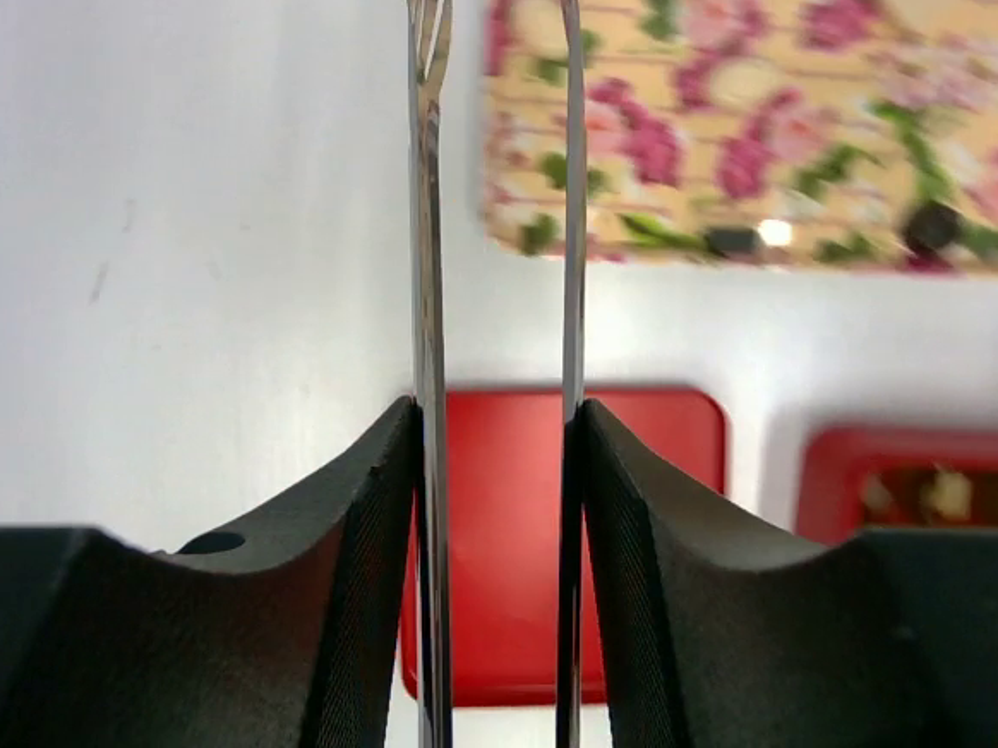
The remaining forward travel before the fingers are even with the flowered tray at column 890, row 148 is 8.7 in.
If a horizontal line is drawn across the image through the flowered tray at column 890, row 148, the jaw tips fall below it.
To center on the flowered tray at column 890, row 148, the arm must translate right.
